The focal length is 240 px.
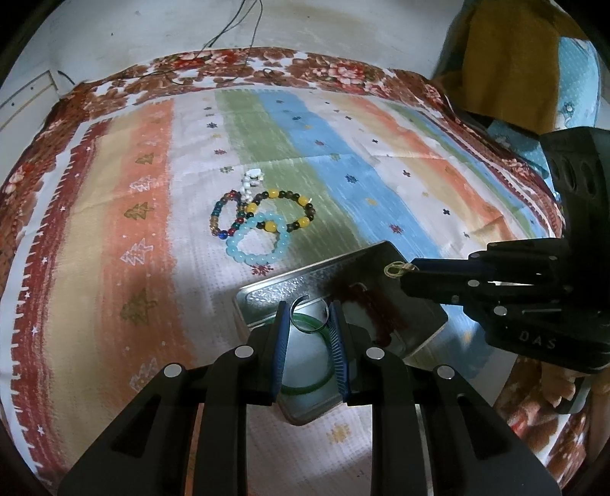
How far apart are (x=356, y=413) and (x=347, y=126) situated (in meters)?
0.56

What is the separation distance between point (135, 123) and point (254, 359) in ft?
1.95

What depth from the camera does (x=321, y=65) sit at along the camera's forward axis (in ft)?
2.52

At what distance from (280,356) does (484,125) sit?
1.41m

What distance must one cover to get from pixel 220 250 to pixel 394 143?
0.48m

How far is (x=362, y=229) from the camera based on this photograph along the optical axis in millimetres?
303

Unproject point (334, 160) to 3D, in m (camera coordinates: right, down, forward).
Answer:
(0.045, -0.163, 0.394)

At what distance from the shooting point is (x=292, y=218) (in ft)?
0.96

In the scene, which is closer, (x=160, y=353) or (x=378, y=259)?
(x=160, y=353)

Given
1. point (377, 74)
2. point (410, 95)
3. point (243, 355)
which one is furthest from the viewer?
point (410, 95)

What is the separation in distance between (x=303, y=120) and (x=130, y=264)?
456 mm

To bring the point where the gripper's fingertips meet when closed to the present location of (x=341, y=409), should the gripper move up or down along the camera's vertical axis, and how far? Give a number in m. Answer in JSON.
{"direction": "down", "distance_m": 0.100}

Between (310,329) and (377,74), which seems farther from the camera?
(377,74)

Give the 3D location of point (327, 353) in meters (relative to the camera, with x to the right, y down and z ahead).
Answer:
(0.017, 0.093, 0.200)

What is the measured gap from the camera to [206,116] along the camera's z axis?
0.42 metres

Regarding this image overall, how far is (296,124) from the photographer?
45.6 cm

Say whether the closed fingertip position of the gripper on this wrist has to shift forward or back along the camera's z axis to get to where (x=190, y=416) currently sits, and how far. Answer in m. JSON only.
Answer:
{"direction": "back", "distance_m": 0.075}

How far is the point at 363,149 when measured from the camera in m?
0.44

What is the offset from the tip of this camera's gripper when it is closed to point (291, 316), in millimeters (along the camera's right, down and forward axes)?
(-15, 22, 71)

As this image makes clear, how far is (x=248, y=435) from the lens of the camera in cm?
13.9

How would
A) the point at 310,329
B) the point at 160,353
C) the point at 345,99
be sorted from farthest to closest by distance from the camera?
1. the point at 345,99
2. the point at 310,329
3. the point at 160,353

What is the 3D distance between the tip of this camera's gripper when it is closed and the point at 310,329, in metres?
0.09

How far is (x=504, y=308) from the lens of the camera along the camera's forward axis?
0.08m

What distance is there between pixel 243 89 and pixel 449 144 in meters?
0.72

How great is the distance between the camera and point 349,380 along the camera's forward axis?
6.9cm

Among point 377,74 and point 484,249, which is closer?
point 484,249

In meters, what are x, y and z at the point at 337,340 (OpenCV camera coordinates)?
(0.012, 0.036, 0.090)
